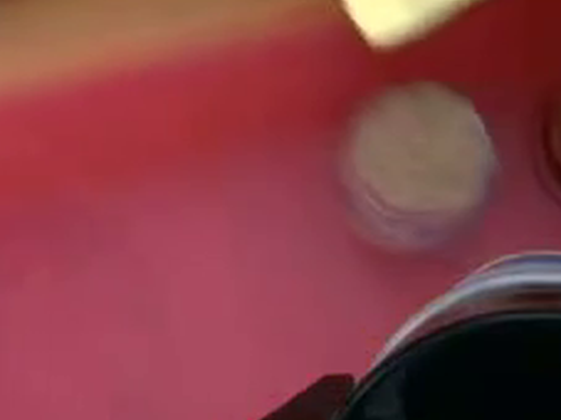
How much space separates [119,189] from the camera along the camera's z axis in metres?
0.257

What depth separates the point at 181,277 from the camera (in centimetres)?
25.1

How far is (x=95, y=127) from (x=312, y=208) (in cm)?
7.0

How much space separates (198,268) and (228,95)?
0.054 meters

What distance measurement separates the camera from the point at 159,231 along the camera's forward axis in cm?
25.4

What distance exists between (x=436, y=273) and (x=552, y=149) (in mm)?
52

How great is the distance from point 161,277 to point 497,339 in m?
0.190

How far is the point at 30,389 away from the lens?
0.249 meters

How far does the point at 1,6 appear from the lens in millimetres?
270

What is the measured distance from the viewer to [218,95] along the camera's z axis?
260mm

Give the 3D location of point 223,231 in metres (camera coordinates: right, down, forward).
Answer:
(-0.016, 0.007, 0.252)

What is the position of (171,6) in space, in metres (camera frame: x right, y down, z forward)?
(-0.032, -0.063, 0.265)

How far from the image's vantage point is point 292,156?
0.254 meters

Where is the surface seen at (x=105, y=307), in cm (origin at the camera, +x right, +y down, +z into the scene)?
(-5.0, 3.0, 25.1)

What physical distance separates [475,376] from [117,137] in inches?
8.04

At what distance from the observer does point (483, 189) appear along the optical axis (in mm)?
190

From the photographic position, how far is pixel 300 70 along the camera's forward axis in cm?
25.9
